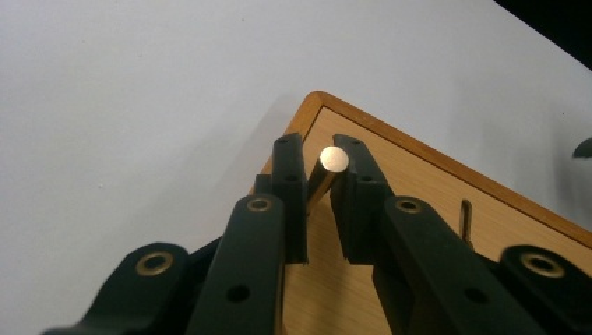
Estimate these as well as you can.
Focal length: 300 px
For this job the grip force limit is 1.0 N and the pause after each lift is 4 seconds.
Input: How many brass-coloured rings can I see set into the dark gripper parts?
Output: There are four brass-coloured rings on the gripper.
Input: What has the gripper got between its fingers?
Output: A brass-coloured metal pin
Input: distance from camera to the short brass-coloured metal pin at (334, 159)?
Output: Around 0.082 metres.
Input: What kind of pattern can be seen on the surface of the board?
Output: Fine wood grain
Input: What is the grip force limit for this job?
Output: The grip force limit is 1.0 N.
